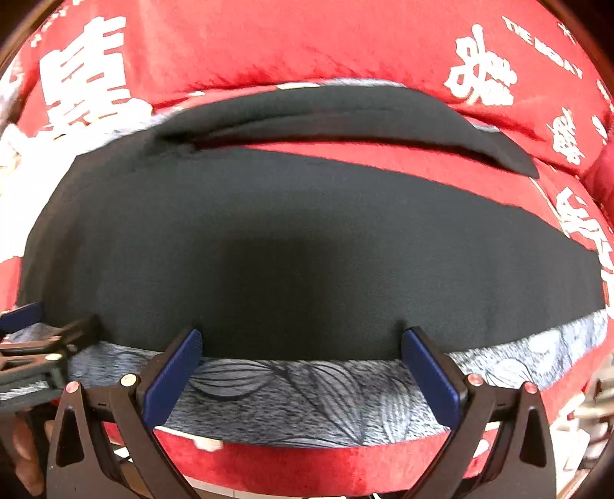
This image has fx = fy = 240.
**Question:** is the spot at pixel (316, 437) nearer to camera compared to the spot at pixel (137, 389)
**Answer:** No

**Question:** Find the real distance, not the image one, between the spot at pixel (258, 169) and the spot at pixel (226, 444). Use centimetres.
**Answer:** 19.5 cm

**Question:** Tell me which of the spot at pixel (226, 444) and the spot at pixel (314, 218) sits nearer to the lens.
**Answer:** The spot at pixel (226, 444)

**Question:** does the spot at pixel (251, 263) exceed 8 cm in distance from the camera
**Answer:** Yes

